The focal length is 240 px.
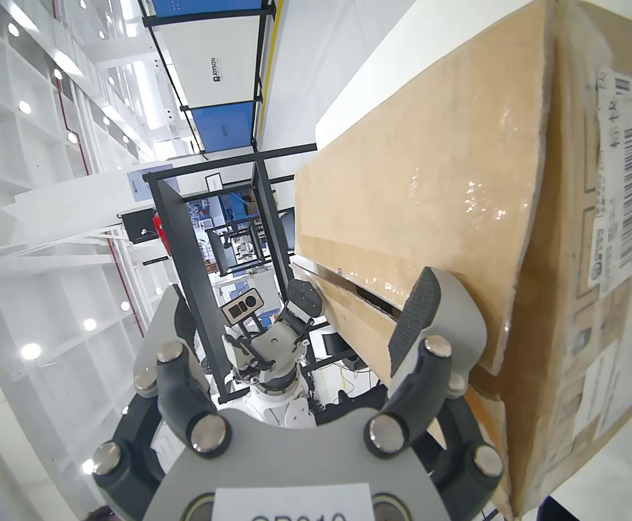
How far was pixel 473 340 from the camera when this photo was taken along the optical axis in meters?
0.074

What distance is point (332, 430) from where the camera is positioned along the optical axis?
0.061 metres

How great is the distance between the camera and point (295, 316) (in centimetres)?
32.8

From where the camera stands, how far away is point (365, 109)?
40.9cm

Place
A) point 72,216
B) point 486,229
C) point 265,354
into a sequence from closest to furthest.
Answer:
point 486,229 → point 265,354 → point 72,216

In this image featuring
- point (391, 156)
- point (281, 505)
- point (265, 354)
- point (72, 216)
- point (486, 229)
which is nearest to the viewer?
point (281, 505)

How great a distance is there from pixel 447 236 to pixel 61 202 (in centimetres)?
477.9

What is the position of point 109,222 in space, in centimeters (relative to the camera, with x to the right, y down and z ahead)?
(-302.1, -58.3, 352.9)

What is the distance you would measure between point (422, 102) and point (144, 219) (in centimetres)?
452.6

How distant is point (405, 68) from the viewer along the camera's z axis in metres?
0.299

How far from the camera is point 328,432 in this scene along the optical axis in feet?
0.198

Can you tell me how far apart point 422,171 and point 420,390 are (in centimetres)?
8.9

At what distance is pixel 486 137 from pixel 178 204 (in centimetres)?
101.7

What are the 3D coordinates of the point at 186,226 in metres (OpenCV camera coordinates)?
(-0.475, -0.131, 0.928)

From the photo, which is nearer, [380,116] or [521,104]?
[521,104]

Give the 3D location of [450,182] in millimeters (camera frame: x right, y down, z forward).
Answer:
(57, -31, 92)

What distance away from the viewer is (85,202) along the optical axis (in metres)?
3.326

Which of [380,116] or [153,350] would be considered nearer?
[153,350]

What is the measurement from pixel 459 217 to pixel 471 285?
2.6 cm

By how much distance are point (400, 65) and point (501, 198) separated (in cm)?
34.0

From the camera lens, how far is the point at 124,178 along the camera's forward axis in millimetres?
3453

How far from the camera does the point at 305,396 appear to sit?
15.69 inches

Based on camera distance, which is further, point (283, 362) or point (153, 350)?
point (283, 362)
